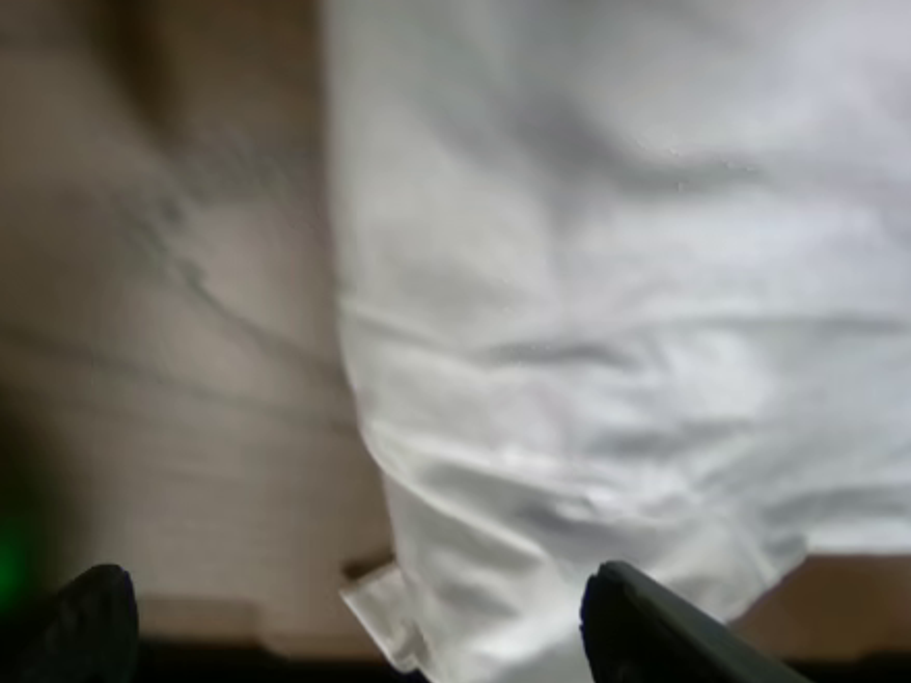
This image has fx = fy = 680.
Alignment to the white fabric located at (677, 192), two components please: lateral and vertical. 2.9 inches to the right / 1.5 inches up
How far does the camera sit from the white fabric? 6.1 inches
